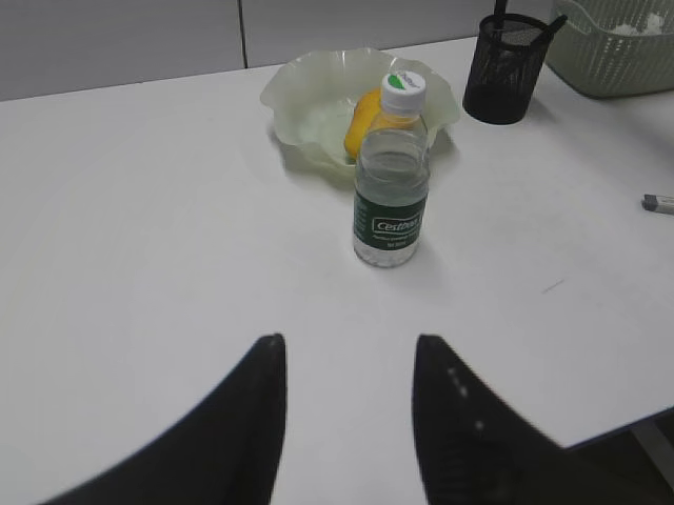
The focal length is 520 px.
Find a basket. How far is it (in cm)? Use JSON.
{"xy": [602, 63], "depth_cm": 63.0}
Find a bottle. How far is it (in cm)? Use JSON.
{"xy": [392, 163], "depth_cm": 38.4}
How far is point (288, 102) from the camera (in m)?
0.584
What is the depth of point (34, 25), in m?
0.578
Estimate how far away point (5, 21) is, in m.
0.566
